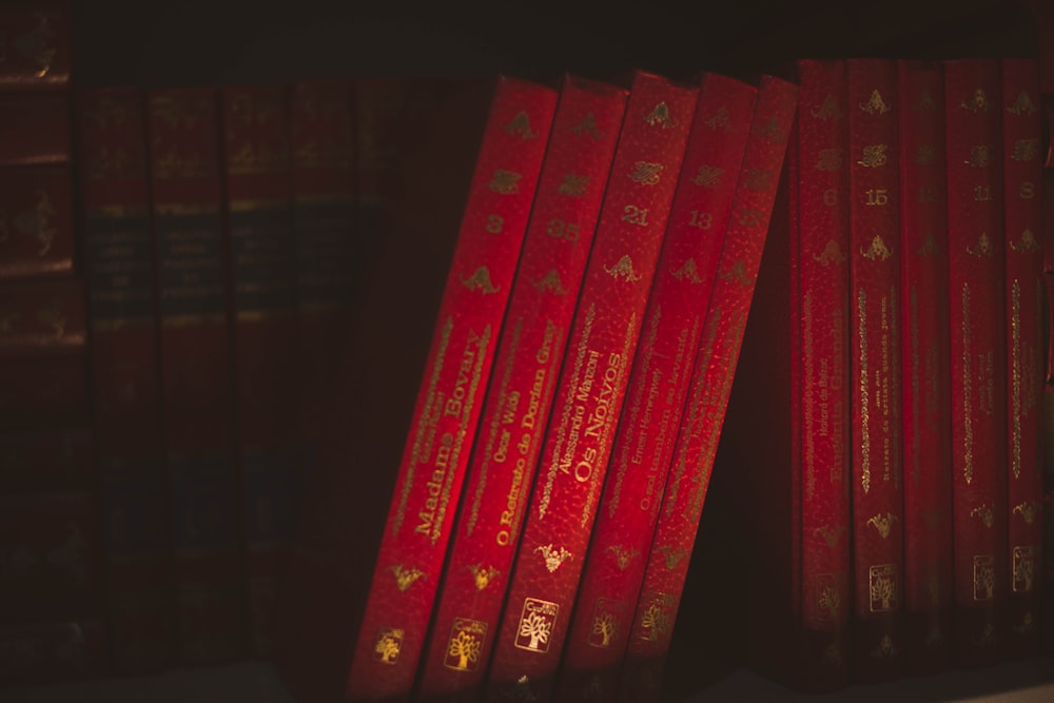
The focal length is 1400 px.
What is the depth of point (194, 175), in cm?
48.5
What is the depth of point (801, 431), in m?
0.468
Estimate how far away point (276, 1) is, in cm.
57.1
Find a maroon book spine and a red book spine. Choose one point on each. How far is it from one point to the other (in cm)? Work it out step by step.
Maroon book spine: at (197, 371), depth ≈ 48.6 cm
Red book spine: at (824, 369), depth ≈ 46.8 cm
Offset across the image ≈ 21.4 cm
Depth offset = 48.6 − 46.8 = 1.8 cm
Distance = √(offset across the image² + depth offset²) = √(21.4² + 1.8²) = 21.5 cm
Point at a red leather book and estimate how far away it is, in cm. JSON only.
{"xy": [799, 410], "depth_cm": 46.8}
